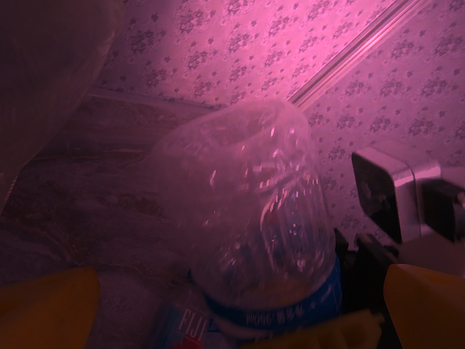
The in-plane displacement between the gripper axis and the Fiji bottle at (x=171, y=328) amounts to 7 centimetres left and 21 centimetres down.
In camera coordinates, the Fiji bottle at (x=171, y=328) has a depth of 30 centimetres.
